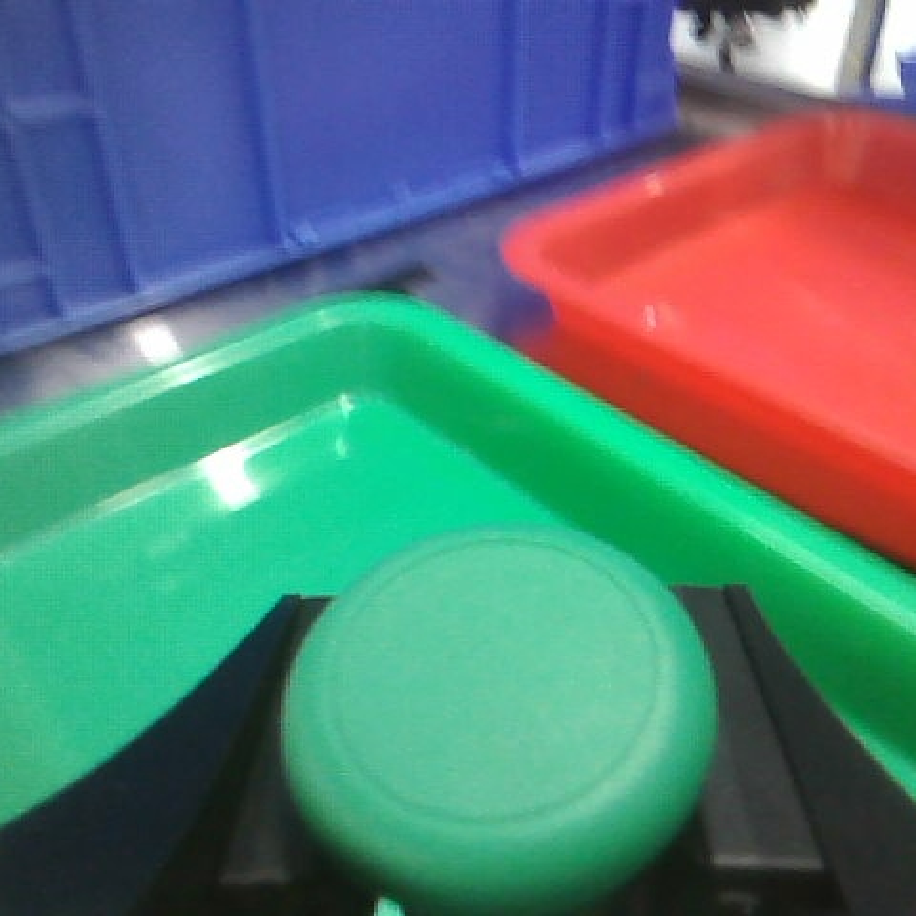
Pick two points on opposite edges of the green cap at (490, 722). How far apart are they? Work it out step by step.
True size ≈ 3.5 cm
Edge pixels: (281, 722), (716, 722)
Apparent size = 716 − 281 = 435 px
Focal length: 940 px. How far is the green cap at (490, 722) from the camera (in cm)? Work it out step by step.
Distance from the camera = focal length × true size ÷ apparent size = 940 × 3.5 ÷ 435 = 7.6 cm
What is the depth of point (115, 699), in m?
0.229
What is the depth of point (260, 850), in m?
0.077
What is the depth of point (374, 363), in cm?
32.3
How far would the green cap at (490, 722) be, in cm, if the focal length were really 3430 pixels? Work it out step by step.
Distance from the camera = focal length × true size ÷ apparent size = 3430 × 3.5 ÷ 435 = 27.6 cm
